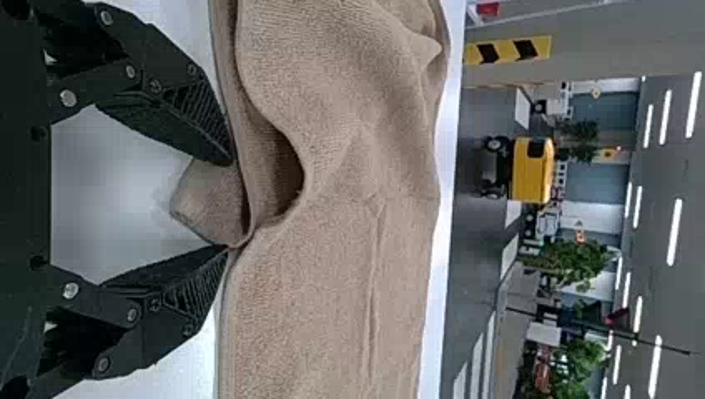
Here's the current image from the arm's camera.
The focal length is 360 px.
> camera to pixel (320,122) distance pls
23.5 centimeters
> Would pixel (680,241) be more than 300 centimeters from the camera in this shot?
yes
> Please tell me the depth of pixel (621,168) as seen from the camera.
1054.0 centimeters
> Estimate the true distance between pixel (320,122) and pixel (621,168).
1304.4 centimeters
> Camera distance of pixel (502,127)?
545.7 centimeters
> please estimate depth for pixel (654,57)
180.7 centimeters
